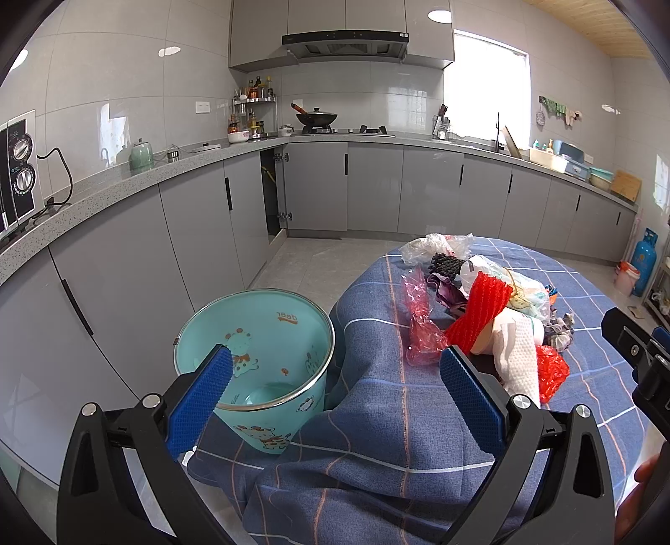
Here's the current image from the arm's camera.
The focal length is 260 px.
Query: Of the two, pixel column 407, row 426 and pixel column 268, row 277, which one is farther back?
Result: pixel column 268, row 277
Query: Of the two, pixel column 391, row 118 and pixel column 370, row 332, which one is farther back?
Result: pixel column 391, row 118
Query: Check: pixel column 418, row 81 nearer than 2.2 ft to camera? Yes or no?
Result: no
